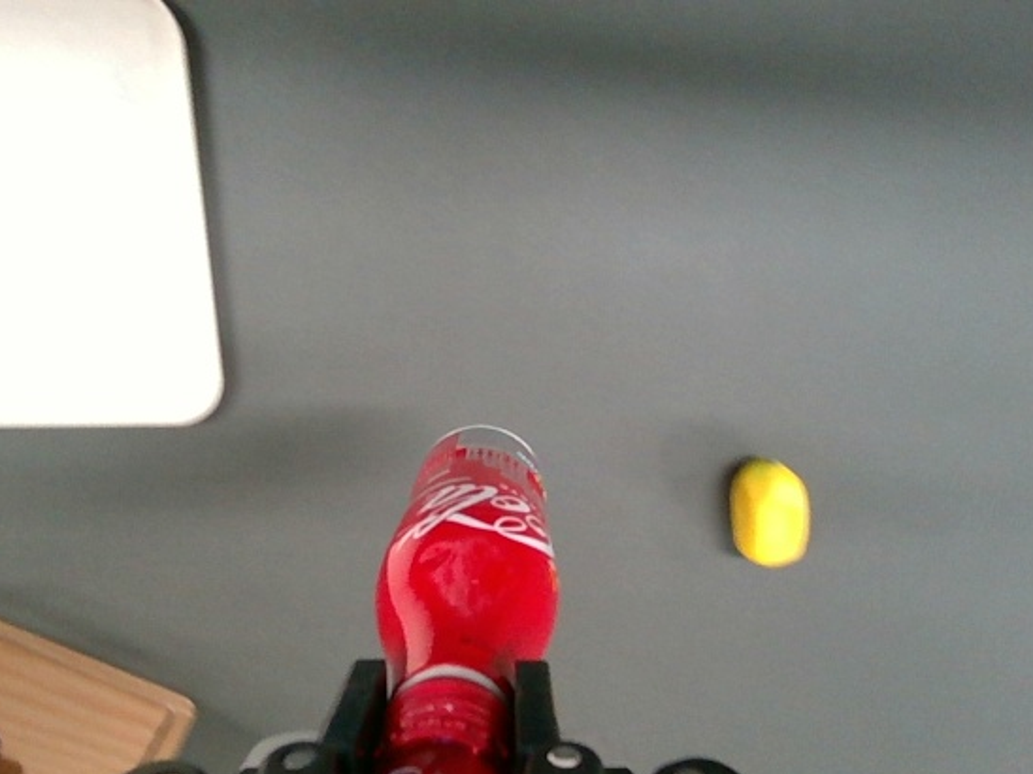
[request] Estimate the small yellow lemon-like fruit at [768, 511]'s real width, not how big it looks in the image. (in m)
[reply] 0.059
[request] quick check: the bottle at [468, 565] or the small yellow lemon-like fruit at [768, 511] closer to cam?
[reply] bottle
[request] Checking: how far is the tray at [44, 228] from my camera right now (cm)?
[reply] 45.7
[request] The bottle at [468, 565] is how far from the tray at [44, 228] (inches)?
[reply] 16.8
